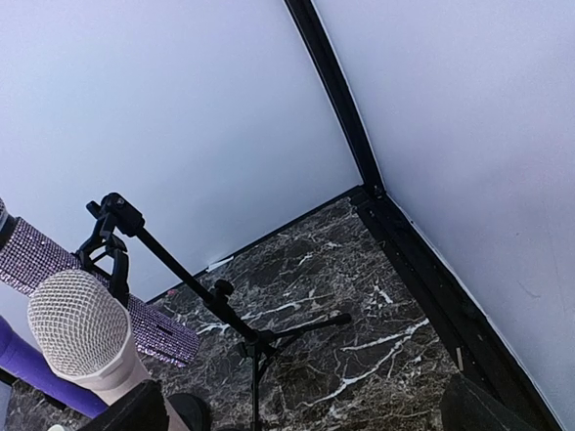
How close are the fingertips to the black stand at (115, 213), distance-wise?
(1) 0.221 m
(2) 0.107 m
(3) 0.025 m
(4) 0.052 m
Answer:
1
